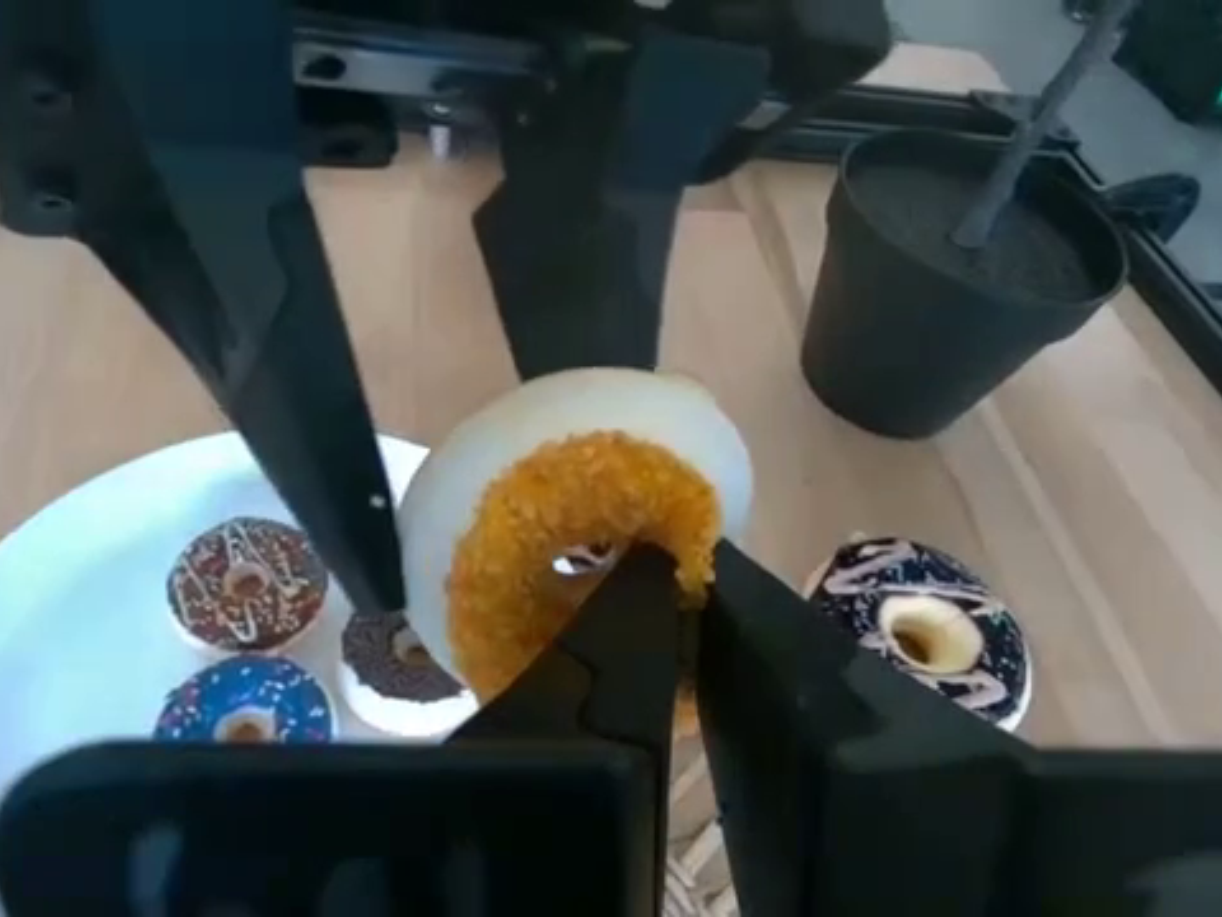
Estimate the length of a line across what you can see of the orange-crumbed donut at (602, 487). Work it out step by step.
Physical span: about 3.4 cm
Opposite edges: (448, 603), (708, 484)
Span in the image = sqrt((708 - 448)^2 + (603 - 484)^2) = 286 px
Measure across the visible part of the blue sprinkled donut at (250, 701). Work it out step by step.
Physical span: about 4.3 cm
Opposite edges: (166, 699), (327, 699)
Span in the image = 327 - 166 = 161 px
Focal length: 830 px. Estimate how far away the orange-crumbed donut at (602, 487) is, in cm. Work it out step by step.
Distance = focal length * physical span / span in the image = 830 * 3.4 / 286 = 9.9 cm
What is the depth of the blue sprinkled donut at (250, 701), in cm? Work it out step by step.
Distance = focal length * physical span / span in the image = 830 * 4.3 / 161 = 22.2 cm
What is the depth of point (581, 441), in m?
0.098
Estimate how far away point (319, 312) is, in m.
0.103
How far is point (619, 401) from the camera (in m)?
0.102
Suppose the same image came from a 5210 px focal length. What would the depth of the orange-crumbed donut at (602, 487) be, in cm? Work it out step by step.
Distance = focal length * physical span / span in the image = 5210 * 3.4 / 286 = 61.9 cm
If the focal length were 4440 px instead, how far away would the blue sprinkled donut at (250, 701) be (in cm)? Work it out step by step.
Distance = focal length * physical span / span in the image = 4440 * 4.3 / 161 = 118.6 cm
